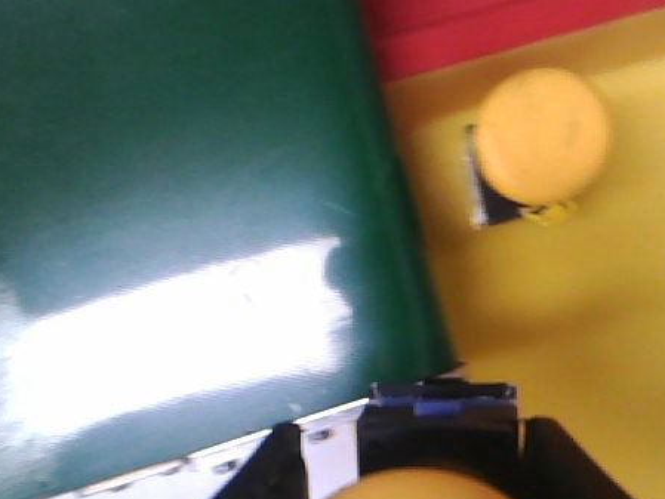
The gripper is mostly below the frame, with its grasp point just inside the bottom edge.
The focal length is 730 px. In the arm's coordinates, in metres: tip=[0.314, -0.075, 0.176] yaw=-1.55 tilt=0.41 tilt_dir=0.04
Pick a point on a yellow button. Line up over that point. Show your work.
Yellow button: pixel (544, 129)
Going straight down, the gripper lands at: (431, 479)
Offset right in the picture ~ 0.034 m
Offset up in the picture ~ 0.077 m
Picture right, in the arm's axes = (cos(yaw), sin(yaw)) = (cos(-1.55), sin(-1.55)) = (0.021, -1.000)
Picture up, in the arm's axes = (-sin(yaw), cos(yaw)) = (1.000, 0.021)
Move = offset right * picture right + offset up * picture up = 0.034 * (0.021, -1.000) + 0.077 * (1.000, 0.021) = (0.078, -0.032) m
Goal = tip + move = (0.314, -0.075) + (0.078, -0.032) = (0.392, -0.107) m
Length of the move = sqrt(0.078**2 + (-0.032)**2) = 0.084 m
Already lined up (within 0.02 m)? 0.084 >= 0.02, so no
